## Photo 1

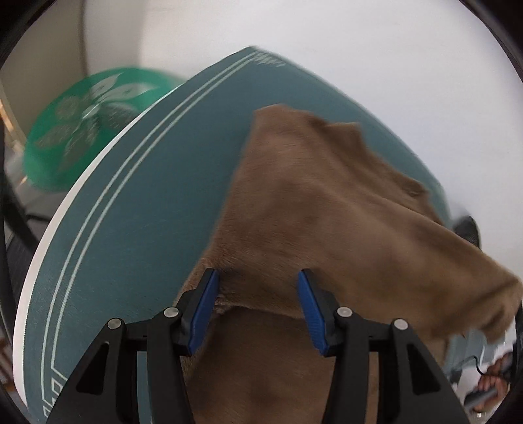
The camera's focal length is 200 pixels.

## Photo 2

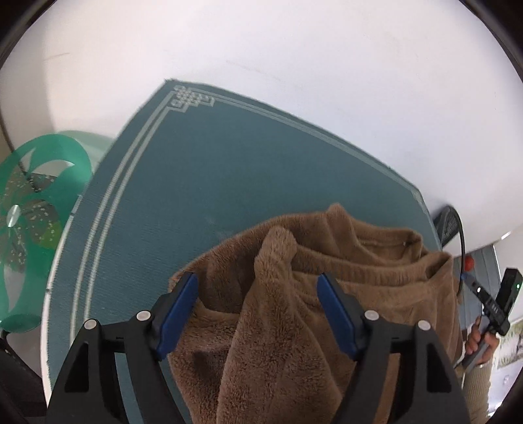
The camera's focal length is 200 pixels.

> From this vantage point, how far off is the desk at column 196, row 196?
17.0 centimetres
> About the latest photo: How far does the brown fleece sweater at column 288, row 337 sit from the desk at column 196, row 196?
13.4 centimetres
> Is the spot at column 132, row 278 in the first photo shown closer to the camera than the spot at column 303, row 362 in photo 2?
no
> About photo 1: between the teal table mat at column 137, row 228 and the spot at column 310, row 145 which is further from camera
the spot at column 310, row 145
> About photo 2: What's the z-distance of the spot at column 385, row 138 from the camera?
42.0 centimetres
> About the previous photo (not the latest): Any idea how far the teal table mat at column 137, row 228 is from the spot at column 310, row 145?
17.8 centimetres
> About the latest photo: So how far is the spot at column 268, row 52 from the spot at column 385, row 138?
36.7 centimetres
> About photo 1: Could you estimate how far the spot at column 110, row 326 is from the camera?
5.6 centimetres
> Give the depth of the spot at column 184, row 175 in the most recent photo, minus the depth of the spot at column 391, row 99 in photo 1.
-21.5 centimetres
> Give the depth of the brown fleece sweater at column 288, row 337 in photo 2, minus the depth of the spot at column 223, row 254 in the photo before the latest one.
-3.1 centimetres
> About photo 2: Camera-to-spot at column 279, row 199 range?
20.4 centimetres
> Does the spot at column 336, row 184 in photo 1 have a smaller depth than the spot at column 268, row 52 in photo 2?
yes
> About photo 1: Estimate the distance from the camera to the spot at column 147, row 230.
14.0 centimetres
